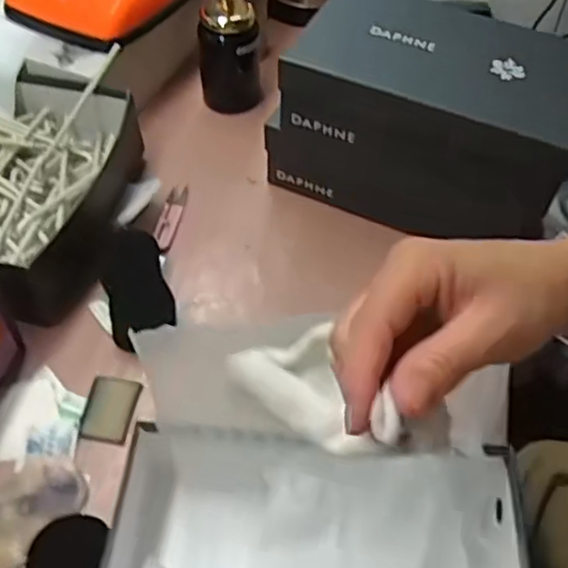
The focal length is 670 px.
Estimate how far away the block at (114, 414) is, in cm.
61.4
